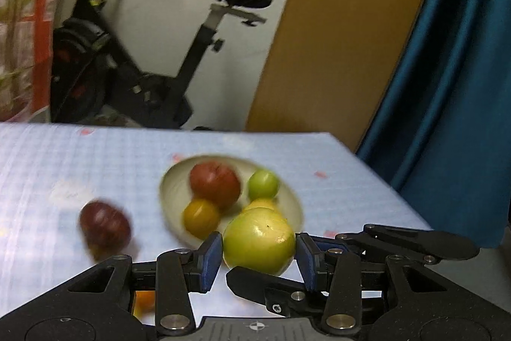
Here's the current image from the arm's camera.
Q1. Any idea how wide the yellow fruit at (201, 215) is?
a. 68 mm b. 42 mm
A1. b

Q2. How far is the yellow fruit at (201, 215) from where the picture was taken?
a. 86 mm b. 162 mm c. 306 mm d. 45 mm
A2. c

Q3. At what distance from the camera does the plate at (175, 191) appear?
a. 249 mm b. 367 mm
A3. b

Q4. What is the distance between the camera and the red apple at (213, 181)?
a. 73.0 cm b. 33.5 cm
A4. b

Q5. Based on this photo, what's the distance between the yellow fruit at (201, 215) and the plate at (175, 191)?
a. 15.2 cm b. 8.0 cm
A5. b

